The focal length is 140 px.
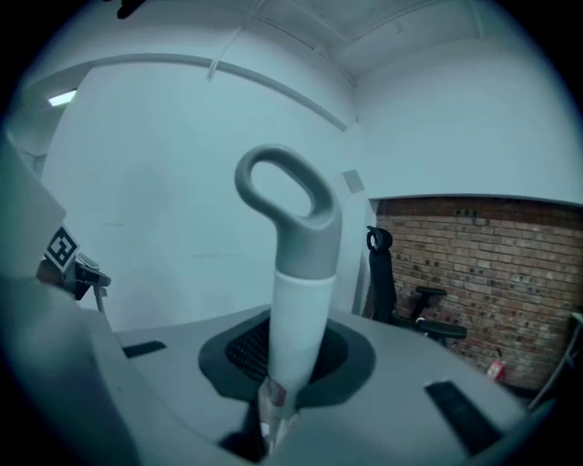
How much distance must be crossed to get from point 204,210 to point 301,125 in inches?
36.51

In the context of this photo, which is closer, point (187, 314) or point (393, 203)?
point (187, 314)

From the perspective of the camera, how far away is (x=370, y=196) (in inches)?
43.38

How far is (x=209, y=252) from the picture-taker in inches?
25.73

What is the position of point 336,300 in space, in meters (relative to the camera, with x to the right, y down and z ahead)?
(0.435, 0.683, 1.256)

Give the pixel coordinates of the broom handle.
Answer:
(293, 300)

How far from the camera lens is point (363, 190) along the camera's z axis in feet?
3.779

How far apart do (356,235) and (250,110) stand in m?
1.279

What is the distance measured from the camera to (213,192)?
646mm

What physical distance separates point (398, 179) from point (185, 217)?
145.4cm

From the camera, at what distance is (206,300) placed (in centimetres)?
64.5

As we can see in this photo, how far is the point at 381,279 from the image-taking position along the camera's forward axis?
683 mm

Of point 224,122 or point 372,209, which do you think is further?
point 372,209

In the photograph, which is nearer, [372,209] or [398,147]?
[398,147]

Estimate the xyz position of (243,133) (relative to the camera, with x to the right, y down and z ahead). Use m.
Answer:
(-0.293, -0.591, 0.688)

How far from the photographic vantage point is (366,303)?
4.045 feet

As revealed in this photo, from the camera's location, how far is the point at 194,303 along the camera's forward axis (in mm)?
607

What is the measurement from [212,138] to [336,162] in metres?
0.992
